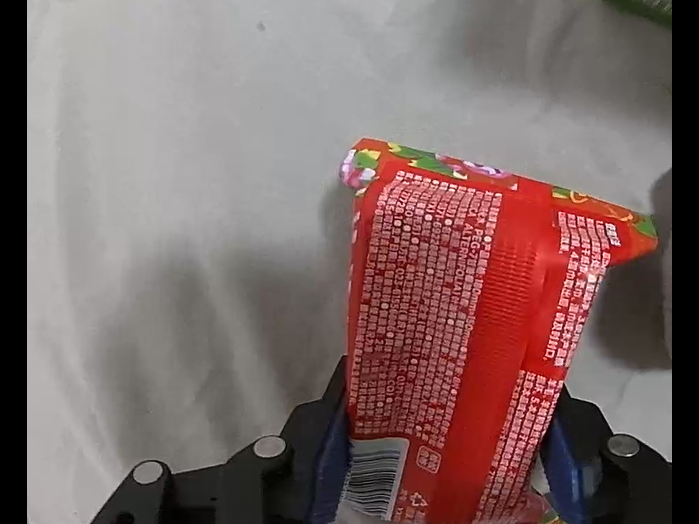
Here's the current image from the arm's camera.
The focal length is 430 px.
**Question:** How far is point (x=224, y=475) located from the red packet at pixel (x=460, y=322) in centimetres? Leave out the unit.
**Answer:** 5.3

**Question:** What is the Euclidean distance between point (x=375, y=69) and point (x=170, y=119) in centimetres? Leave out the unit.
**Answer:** 8.3

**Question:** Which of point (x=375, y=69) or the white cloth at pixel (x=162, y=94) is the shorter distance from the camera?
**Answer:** point (x=375, y=69)

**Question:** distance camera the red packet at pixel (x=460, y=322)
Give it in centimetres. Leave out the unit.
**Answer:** 7.7

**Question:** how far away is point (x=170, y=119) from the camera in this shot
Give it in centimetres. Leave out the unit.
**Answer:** 15.0

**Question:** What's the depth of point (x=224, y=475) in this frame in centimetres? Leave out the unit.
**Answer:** 6.8

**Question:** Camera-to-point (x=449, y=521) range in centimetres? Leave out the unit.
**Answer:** 8.9

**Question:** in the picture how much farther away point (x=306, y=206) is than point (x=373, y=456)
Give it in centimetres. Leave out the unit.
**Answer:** 4.4

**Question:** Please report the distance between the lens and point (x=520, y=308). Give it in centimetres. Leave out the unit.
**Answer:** 7.3

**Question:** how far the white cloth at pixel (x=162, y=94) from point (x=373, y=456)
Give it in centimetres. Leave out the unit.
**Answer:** 15.1

